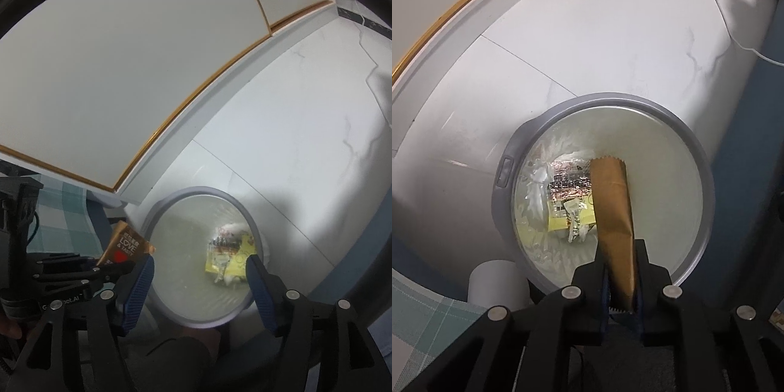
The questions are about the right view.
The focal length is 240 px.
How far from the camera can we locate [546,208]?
1.271 feet

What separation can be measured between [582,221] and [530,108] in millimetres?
228

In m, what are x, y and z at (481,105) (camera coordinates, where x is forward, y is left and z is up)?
(0.399, 0.208, 0.169)

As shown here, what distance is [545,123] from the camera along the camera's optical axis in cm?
18.1

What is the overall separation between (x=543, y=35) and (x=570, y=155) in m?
0.28

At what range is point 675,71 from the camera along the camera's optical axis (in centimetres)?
46.9

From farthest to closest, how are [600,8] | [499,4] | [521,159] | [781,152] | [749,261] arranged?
[600,8] → [499,4] → [781,152] → [749,261] → [521,159]

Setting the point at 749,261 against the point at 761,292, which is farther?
the point at 749,261

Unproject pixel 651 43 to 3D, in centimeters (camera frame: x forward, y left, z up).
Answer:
(45.4, -13.4, 35.0)

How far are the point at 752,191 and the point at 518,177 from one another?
1.005ft

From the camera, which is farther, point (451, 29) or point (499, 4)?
point (499, 4)

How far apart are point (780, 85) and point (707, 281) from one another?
398 mm

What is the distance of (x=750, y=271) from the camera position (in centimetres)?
21.7

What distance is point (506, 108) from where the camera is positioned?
1.348 feet

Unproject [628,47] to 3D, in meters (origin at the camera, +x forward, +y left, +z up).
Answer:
(0.445, -0.080, 0.327)

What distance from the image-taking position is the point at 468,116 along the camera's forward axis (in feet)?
1.30

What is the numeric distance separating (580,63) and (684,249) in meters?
0.40

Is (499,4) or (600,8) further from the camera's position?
(600,8)

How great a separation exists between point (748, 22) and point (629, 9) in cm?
47.0

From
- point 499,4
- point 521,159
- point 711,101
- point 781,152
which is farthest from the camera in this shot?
point 711,101

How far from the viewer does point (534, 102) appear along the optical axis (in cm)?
42.0

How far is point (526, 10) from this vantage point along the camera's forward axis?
39.3cm

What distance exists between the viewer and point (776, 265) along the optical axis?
190mm
